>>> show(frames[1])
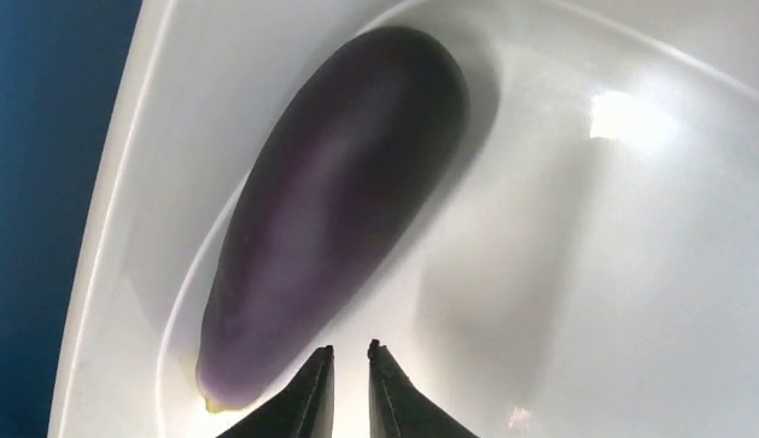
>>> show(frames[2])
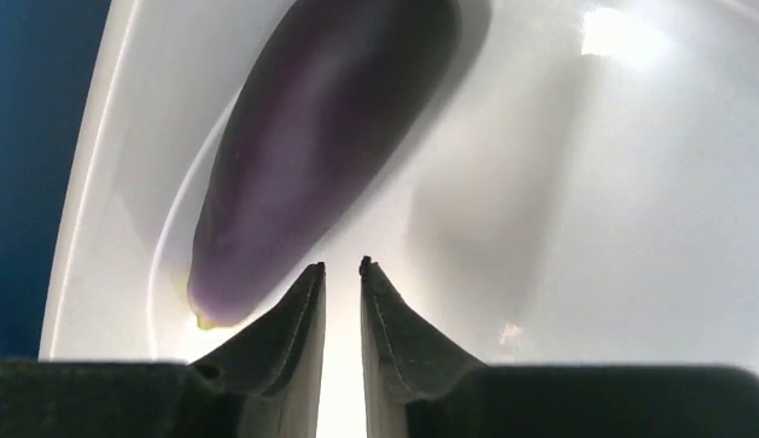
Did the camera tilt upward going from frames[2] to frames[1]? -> yes
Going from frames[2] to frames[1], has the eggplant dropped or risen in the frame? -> dropped
